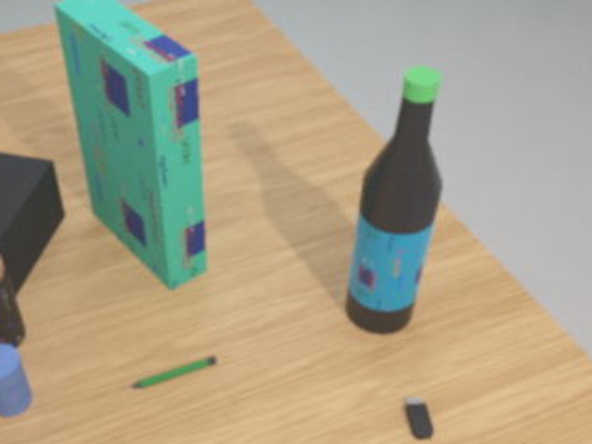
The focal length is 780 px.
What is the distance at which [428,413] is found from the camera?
2.562 ft

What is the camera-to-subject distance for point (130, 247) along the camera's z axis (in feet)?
3.09

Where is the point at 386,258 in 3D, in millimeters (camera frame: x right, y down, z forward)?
(89, 38, 790)

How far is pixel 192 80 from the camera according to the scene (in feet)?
2.46

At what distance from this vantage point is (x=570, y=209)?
2.27 metres

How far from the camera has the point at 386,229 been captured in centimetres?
76.5

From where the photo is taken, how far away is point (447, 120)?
2.57 meters

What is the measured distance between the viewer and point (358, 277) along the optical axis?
2.719ft

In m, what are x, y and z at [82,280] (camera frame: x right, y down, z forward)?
(-0.255, 0.070, 0.905)

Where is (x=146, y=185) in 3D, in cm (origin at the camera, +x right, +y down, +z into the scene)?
(-15.9, -3.9, 81.9)

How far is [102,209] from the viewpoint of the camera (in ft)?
3.14

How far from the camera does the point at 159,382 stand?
79.6cm
